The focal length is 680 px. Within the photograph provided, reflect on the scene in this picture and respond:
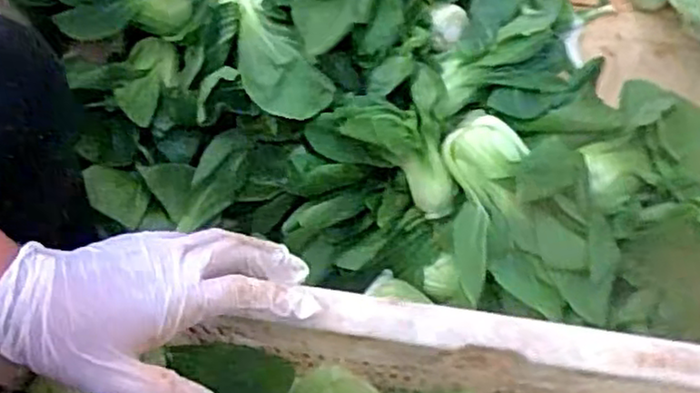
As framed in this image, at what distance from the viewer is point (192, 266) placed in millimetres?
381

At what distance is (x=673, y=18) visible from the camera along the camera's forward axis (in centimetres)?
84.6

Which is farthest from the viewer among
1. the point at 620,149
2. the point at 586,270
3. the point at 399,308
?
the point at 620,149

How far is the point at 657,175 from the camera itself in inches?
24.99

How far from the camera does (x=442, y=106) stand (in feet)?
2.119

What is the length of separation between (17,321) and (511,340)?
0.860 feet

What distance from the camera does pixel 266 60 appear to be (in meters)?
0.624

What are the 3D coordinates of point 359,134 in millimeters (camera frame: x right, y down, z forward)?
(9, -53, 589)

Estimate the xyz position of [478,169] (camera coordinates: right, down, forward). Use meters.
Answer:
(0.115, -0.024, 0.612)

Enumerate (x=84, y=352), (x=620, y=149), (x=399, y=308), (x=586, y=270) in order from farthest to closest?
(x=620, y=149), (x=586, y=270), (x=399, y=308), (x=84, y=352)

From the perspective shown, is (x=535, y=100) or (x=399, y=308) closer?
(x=399, y=308)

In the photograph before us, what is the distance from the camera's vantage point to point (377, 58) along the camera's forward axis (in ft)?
2.045

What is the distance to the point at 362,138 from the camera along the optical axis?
59.0 cm

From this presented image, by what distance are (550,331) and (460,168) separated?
256mm

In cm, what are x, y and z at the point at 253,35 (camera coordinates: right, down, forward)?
(-8.9, -14.8, 63.4)

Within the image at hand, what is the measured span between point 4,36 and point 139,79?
286 millimetres

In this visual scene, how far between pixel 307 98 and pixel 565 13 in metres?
0.425

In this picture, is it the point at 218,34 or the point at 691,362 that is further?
the point at 218,34

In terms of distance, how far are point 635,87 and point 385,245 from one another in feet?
1.006

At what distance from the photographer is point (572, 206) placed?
0.577m

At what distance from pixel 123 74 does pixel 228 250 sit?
38.6 cm

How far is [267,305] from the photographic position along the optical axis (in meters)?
0.373

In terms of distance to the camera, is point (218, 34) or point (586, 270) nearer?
point (586, 270)
